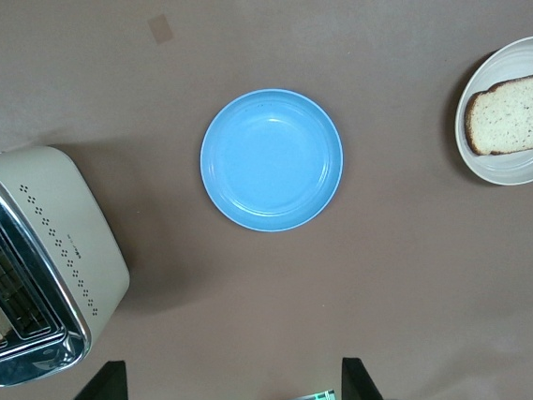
**Question:** If the gripper was sweeping leftward in the camera view to line up with the toaster and stopped now, which describes its error, overshot or stopped short?
**Answer:** Stopped short

**Question:** Relative to the gripper in the camera image, which side does the toaster leave unoccupied, right or left?
**Answer:** Right

